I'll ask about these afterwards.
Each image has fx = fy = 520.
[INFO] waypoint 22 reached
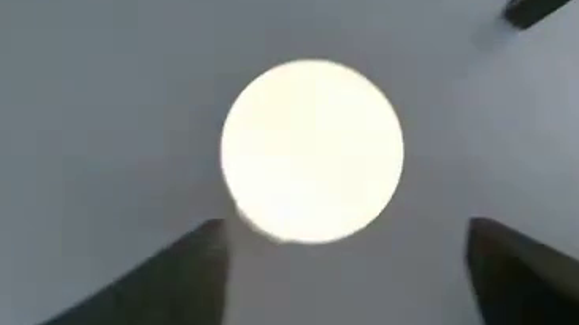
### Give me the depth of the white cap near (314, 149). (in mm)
128

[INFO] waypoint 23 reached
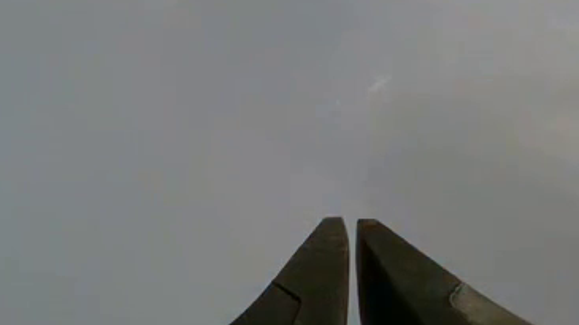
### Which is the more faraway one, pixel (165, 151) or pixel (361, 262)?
pixel (165, 151)

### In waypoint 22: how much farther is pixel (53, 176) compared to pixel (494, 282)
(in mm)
92

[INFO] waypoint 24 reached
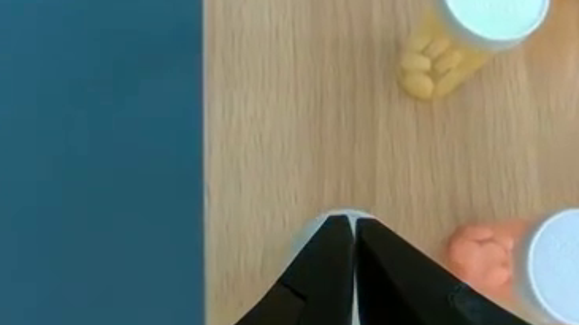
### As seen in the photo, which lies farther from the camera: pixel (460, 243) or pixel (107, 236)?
pixel (107, 236)

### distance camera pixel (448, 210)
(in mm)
176

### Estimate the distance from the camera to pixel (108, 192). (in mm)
318

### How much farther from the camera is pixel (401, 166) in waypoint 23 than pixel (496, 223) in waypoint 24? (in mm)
99

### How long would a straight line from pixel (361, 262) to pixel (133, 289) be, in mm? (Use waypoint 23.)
146

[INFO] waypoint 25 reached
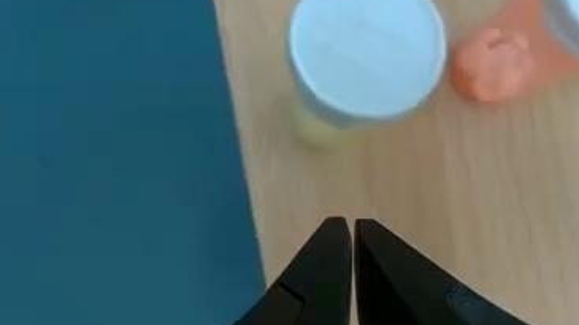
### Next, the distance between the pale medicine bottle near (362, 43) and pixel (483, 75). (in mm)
61

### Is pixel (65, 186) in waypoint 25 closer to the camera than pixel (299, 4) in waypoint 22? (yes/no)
no

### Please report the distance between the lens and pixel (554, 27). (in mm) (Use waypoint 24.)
187

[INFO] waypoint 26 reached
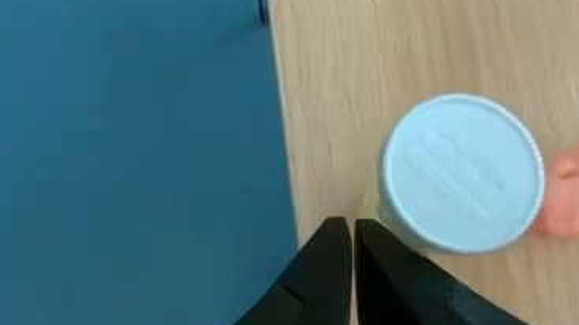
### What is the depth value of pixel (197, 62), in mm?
312

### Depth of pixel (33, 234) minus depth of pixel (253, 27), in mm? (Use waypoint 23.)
-90

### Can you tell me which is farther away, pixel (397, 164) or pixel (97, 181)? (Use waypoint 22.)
pixel (97, 181)

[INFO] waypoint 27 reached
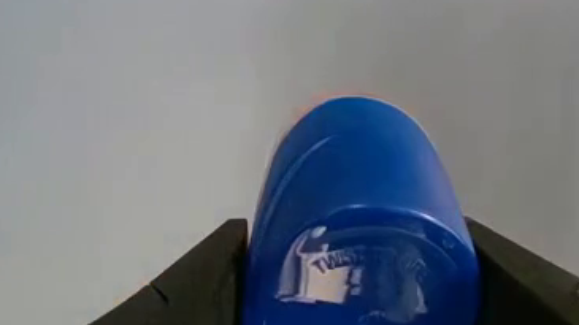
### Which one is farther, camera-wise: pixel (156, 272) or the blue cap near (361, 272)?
pixel (156, 272)

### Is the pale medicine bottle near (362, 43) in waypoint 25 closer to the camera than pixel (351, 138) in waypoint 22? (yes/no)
yes

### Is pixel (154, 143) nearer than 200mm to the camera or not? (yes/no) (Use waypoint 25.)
no

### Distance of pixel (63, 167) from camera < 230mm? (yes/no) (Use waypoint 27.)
no

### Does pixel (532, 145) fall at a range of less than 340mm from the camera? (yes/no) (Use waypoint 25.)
yes

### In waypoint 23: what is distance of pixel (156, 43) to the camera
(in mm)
288

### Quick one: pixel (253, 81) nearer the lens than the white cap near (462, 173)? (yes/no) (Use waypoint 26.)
no

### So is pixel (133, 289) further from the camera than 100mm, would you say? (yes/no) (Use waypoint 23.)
yes

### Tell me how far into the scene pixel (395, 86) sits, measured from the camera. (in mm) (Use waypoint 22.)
192

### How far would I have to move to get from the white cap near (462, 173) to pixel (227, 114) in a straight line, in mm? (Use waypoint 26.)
232

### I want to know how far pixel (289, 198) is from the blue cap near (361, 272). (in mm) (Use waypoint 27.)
17

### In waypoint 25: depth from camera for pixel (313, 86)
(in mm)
85

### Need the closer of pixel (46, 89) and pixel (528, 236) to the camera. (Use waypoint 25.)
pixel (528, 236)

